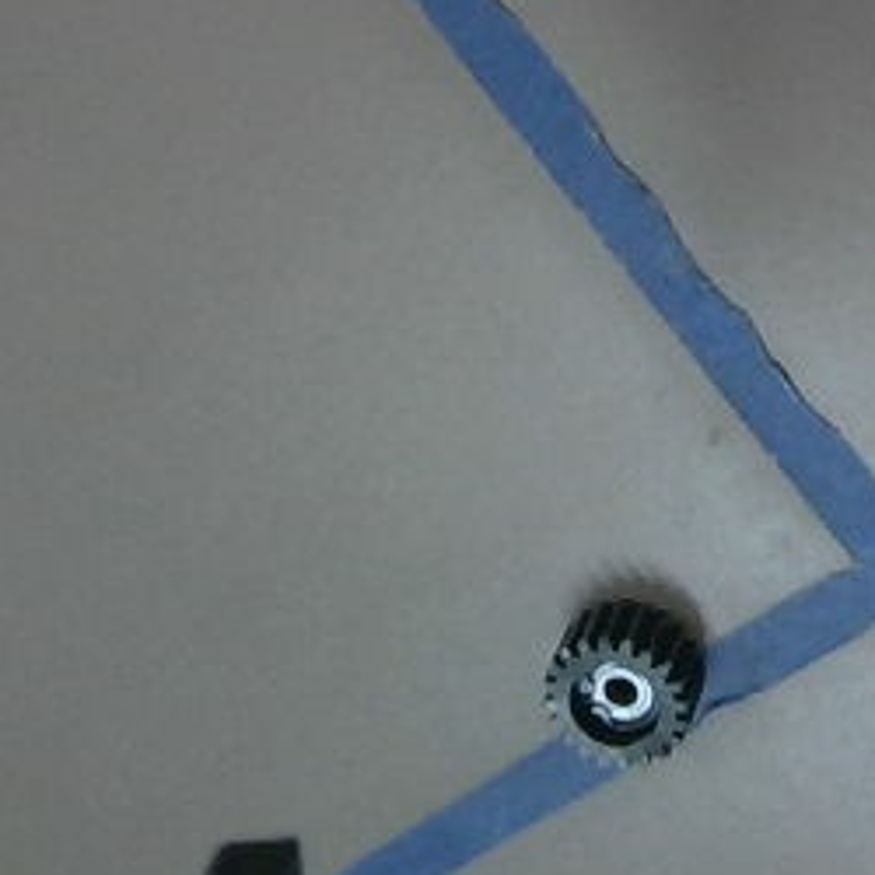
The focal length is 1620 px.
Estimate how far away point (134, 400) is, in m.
0.247
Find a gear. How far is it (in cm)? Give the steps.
Pixel: (624, 684)
Edges: (592, 753), (664, 609)
Apparent size = √((664 − 592)² + (753 − 609)²) = 161 px
True size ≈ 2.3 cm
Depth = focal length × true size ÷ apparent size = 1620 × 2.3 ÷ 161 = 23.1 cm
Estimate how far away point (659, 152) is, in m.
0.215
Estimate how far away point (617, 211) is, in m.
0.219
